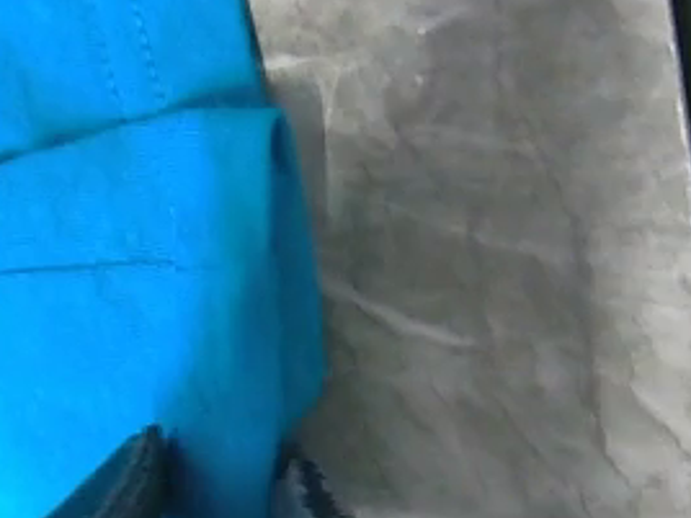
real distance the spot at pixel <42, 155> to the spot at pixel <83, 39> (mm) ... 18
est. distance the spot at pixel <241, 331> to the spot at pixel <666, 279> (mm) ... 55
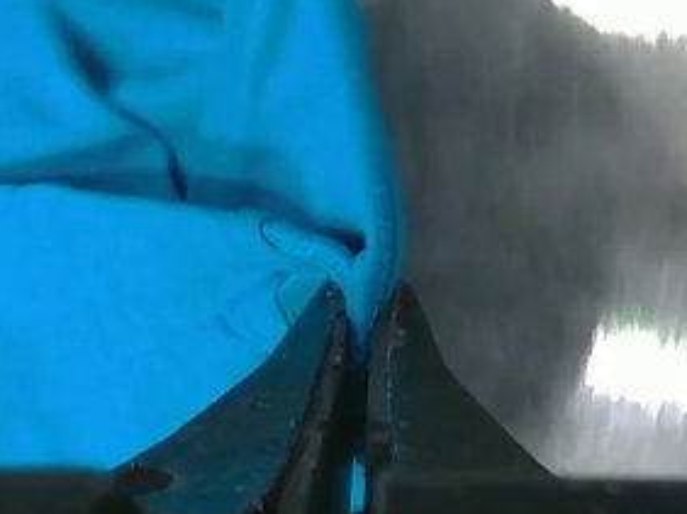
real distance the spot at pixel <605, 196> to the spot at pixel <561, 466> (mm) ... 56
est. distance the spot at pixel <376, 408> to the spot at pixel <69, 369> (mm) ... 183
